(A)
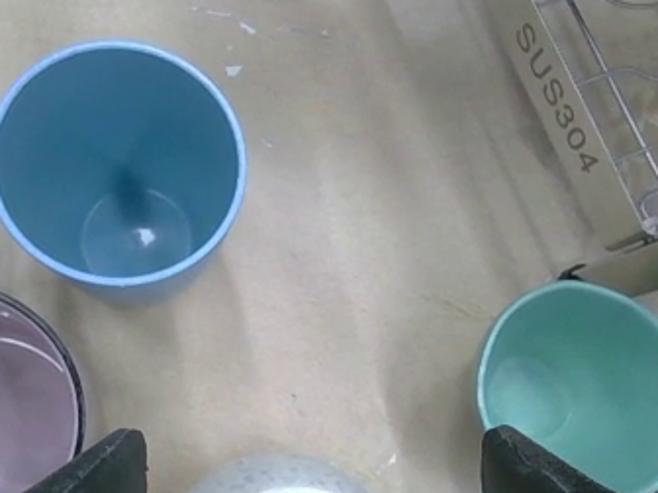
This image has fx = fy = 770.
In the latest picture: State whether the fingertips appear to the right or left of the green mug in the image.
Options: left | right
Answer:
left
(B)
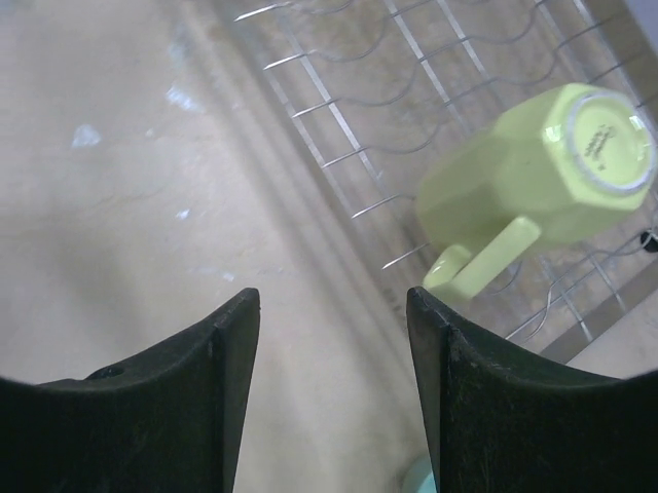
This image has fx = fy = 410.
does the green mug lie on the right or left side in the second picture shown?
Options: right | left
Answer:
right
